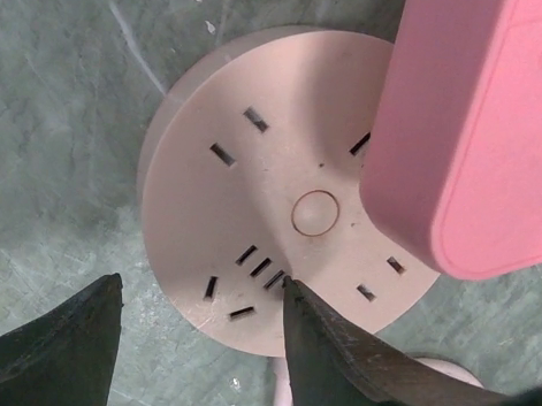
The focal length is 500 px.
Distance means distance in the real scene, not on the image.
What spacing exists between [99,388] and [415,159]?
0.09 meters

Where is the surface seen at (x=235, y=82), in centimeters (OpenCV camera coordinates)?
(-0.9, -3.0, 12.7)

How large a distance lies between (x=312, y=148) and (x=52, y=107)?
0.08 metres

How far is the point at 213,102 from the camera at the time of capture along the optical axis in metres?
0.13

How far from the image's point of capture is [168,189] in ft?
0.43

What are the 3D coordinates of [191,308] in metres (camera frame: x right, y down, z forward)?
(-0.024, 0.032, 0.146)

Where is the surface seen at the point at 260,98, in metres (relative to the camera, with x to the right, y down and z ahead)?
(-0.003, -0.027, 0.130)

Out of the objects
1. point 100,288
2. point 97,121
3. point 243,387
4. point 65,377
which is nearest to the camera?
point 65,377

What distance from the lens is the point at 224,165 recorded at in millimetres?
133

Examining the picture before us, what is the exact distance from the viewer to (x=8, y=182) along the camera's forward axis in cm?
14.7

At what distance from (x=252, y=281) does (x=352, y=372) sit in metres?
0.07

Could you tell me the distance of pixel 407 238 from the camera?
0.351 feet

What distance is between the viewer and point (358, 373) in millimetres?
79

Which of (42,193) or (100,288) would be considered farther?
(42,193)

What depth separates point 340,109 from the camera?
13.7 centimetres

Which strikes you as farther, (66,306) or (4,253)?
(4,253)

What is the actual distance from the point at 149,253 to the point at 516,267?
8.9cm

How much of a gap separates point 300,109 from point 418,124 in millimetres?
37

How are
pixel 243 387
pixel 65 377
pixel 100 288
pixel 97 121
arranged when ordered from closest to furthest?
1. pixel 65 377
2. pixel 100 288
3. pixel 97 121
4. pixel 243 387

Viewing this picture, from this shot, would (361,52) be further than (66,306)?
Yes

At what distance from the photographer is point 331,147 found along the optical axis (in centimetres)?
14.0

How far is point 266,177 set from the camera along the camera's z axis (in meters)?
0.14

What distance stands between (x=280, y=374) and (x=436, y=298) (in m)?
0.07
